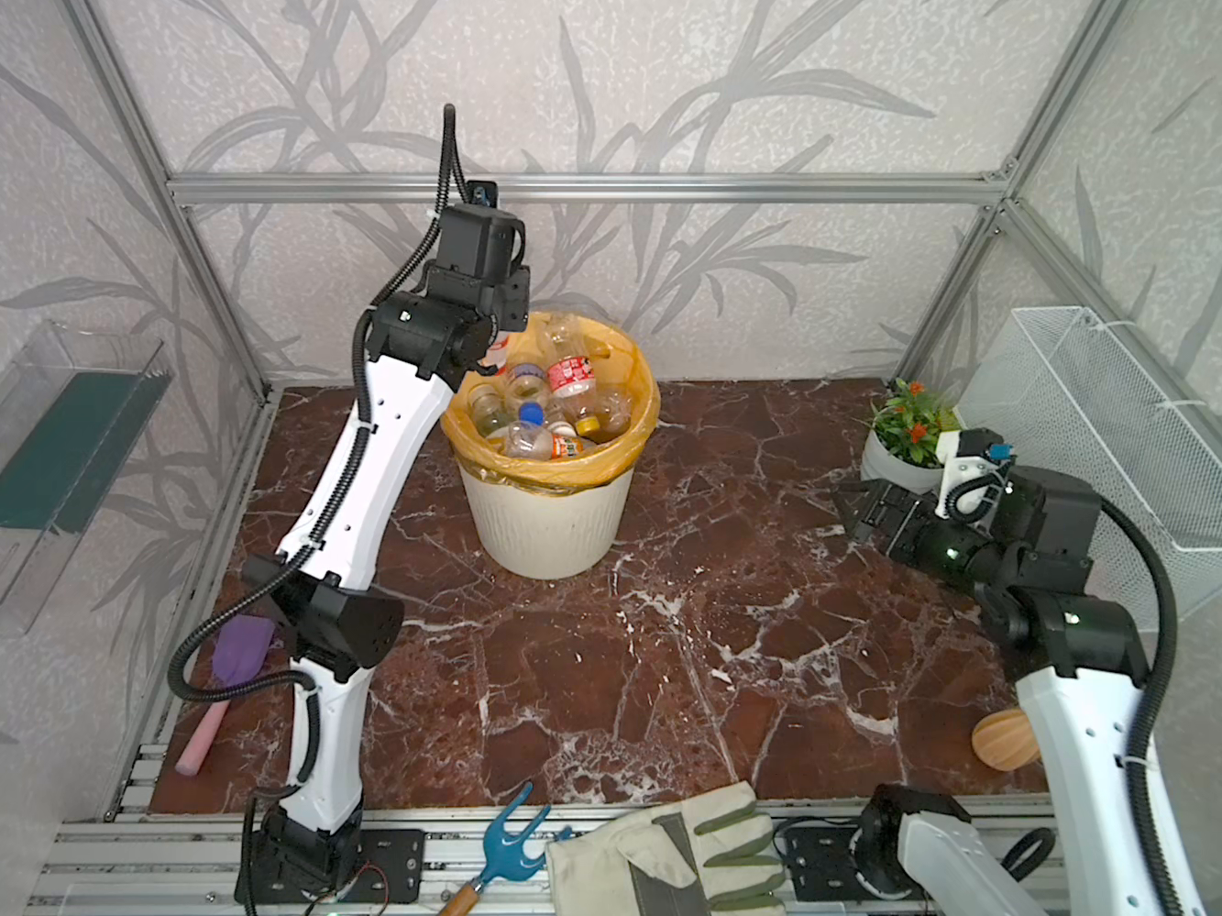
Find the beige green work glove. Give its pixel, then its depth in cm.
(706, 866), 74.1 cm
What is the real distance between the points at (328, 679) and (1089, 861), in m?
0.545
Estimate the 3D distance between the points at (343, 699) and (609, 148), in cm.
77.0
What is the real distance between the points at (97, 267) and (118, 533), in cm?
34.3
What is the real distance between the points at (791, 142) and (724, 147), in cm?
9.2
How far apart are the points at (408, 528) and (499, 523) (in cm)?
22.2
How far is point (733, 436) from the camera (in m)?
1.157
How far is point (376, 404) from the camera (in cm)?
52.9
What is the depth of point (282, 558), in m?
0.513
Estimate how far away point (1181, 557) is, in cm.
60.4
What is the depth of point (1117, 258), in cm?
80.9
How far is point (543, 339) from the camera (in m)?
0.901
